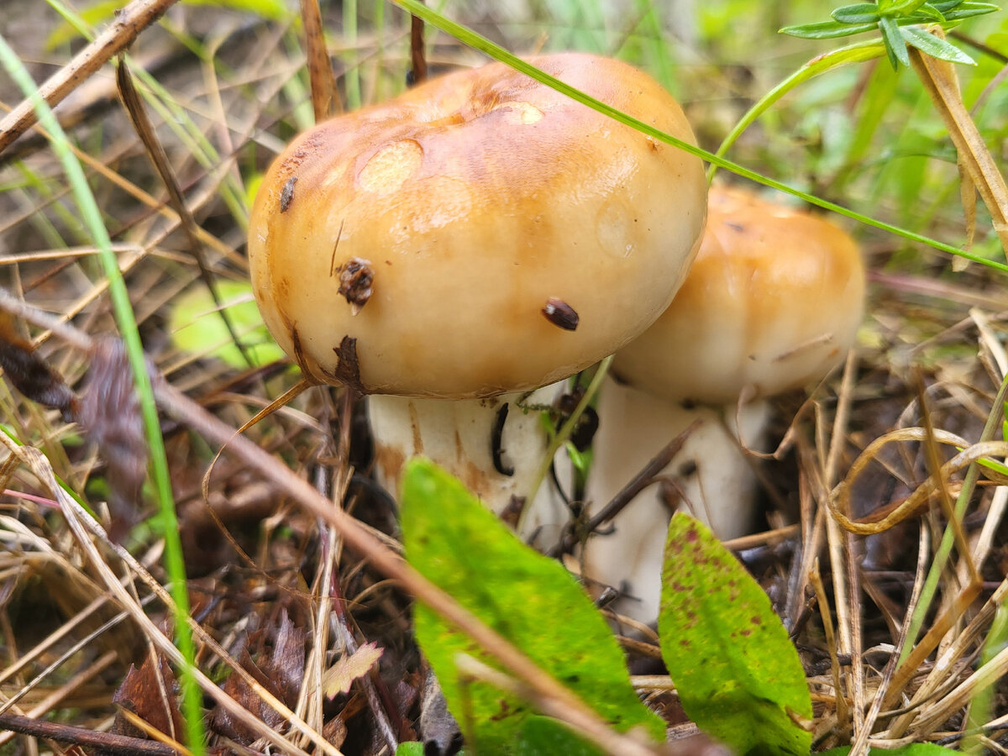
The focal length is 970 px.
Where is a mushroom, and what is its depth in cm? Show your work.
Location: (474, 255)
Opposite edges: (301, 364), (684, 122)
Apparent span = sqrt((684 - 301)^2 + (364 - 122)^2) = 453 px
Real span ≈ 6.3 cm
Distance = focal length * real span / apparent span = 970 * 6.3 / 453 = 13.5 cm
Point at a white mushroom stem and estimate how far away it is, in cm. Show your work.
Location: (679, 485)
Opposite edges: (613, 606), (706, 407)
Apparent span = sqrt((706 - 613)^2 + (606 - 407)^2) = 220 px
Real span ≈ 4.2 cm
Distance = focal length * real span / apparent span = 970 * 4.2 / 220 = 18.5 cm
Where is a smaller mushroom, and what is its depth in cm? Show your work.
Location: (716, 378)
Opposite edges: (605, 584), (807, 215)
Apparent span = sqrt((807 - 605)^2 + (584 - 215)^2) = 421 px
Real span ≈ 7.4 cm
Distance = focal length * real span / apparent span = 970 * 7.4 / 421 = 17.0 cm
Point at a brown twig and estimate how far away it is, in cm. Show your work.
Location: (173, 191)
Opposite edges: (119, 61), (249, 364)
Apparent span = sqrt((249 - 119)^2 + (364 - 61)^2) = 330 px
Real span ≈ 5.9 cm
Distance = focal length * real span / apparent span = 970 * 5.9 / 330 = 17.3 cm
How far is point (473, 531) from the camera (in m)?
0.114
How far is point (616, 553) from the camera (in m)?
0.187
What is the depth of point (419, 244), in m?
0.129
